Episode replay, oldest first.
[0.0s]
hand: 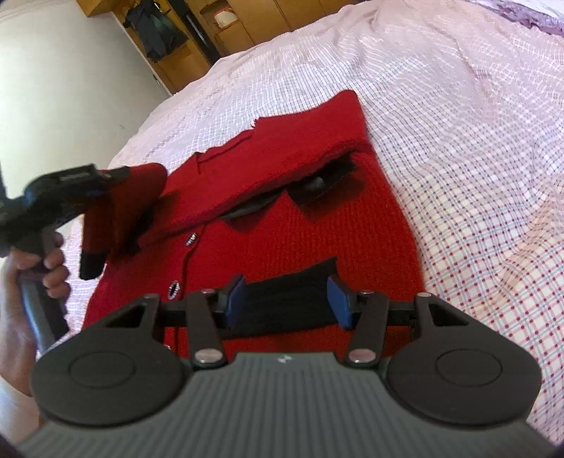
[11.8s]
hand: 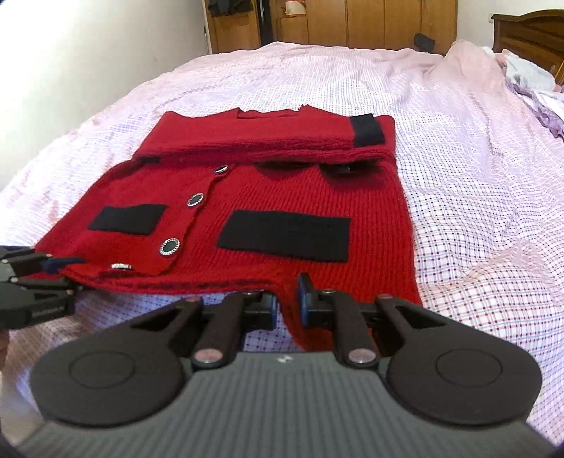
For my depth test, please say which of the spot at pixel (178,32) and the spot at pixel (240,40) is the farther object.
The spot at pixel (240,40)
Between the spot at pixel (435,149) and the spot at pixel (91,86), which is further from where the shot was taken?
The spot at pixel (91,86)
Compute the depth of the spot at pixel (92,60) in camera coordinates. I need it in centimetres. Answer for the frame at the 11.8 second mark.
133.1 centimetres
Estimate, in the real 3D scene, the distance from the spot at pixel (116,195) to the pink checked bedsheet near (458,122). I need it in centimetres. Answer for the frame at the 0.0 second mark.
39.6 centimetres
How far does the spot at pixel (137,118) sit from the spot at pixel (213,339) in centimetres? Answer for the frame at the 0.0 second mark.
291.5 centimetres
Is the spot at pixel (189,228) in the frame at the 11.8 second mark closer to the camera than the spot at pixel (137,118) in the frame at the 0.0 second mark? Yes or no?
Yes
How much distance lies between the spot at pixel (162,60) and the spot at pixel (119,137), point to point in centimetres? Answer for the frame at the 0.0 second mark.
125.6 centimetres
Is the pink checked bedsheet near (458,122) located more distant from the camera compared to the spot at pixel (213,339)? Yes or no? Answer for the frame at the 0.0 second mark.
Yes
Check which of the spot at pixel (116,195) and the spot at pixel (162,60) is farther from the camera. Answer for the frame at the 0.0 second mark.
The spot at pixel (162,60)
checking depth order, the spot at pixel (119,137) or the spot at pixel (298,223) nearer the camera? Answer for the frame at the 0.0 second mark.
The spot at pixel (298,223)
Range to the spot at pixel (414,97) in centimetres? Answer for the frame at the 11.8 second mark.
50.8 centimetres
